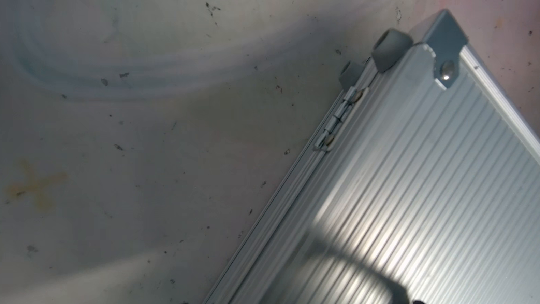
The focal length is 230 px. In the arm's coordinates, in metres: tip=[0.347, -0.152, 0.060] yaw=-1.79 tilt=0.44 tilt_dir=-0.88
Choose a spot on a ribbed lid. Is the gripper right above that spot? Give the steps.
Ribbed lid: pixel (440, 204)
Going straight down, the gripper lands at: (302, 297)
Offset right in the picture ≈ 0.053 m
Offset up in the picture ≈ 0.036 m
Picture right, in the arm's axes = (cos(yaw), sin(yaw)) = (cos(-1.79), sin(-1.79)) = (-0.217, -0.976)
Picture up, in the arm's axes = (-sin(yaw), cos(yaw)) = (0.976, -0.217)
Move = offset right × picture right + offset up × picture up = 0.053 × (-0.217, -0.976) + 0.036 × (0.976, -0.217) = (0.024, -0.060) m
Goal = tip + move = (0.347, -0.152) + (0.024, -0.060) = (0.371, -0.212) m
Length of the move = √(0.024² + (-0.060)²) = 0.065 m
Lined up (within 0.02 m)? 0.065 ≥ 0.02, so no
